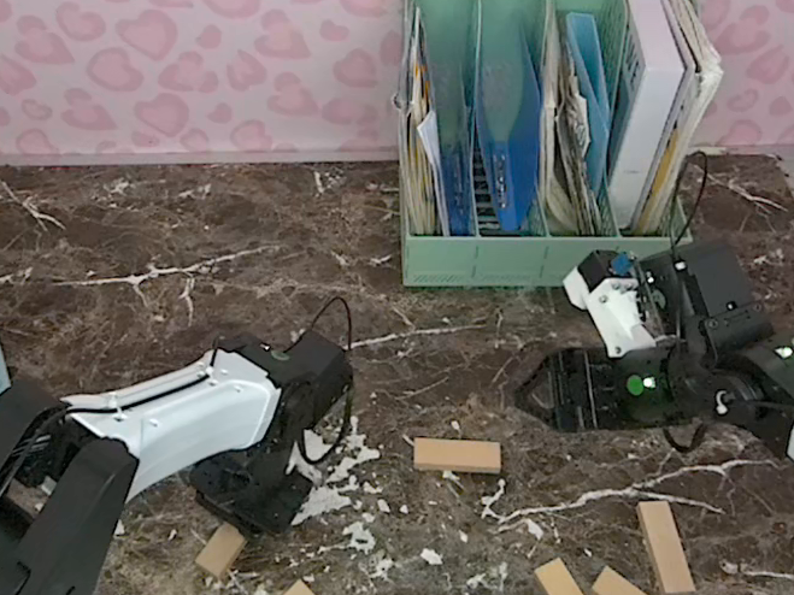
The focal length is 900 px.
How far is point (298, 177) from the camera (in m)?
1.224
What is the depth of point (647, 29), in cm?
99.9
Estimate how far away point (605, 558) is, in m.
0.884
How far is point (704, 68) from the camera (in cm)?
95.1
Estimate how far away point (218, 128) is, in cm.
123.9
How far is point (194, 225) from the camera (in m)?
1.168
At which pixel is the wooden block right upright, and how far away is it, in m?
(666, 548), 0.884 m
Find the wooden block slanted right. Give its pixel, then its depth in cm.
(621, 594), 85.2 cm
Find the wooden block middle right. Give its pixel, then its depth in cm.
(566, 594), 85.3 cm
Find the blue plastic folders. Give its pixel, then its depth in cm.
(498, 171), 118.5 cm
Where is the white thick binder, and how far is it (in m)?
(647, 177), 1.063 m
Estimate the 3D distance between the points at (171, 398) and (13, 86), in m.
0.746
